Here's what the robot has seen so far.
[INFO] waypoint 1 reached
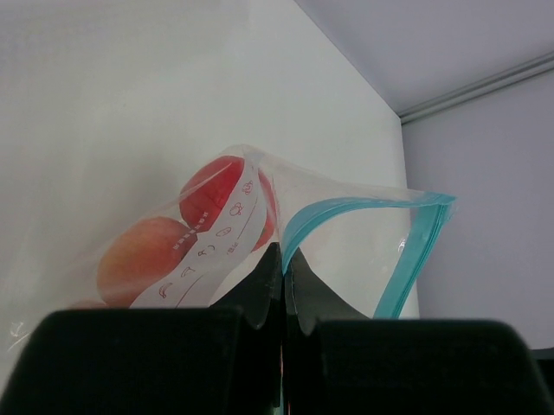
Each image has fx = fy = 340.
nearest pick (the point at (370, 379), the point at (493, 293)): The point at (370, 379).
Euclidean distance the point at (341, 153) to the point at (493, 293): 40.8 cm.
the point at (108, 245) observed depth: 26.3 cm.
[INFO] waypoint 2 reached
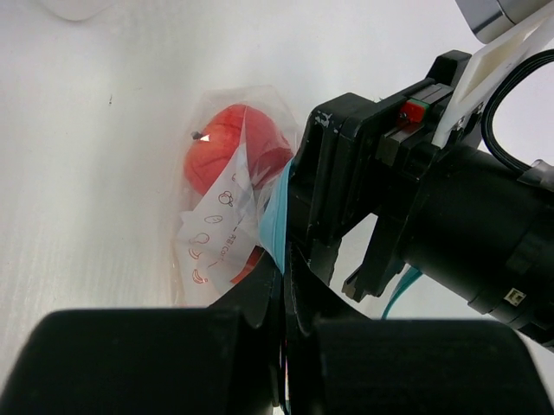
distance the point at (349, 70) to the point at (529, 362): 32.7 cm.
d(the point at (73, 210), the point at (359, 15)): 31.6 cm.
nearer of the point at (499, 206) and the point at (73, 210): The point at (499, 206).
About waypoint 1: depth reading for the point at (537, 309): 59.8 cm.
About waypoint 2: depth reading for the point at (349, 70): 32.1 cm.
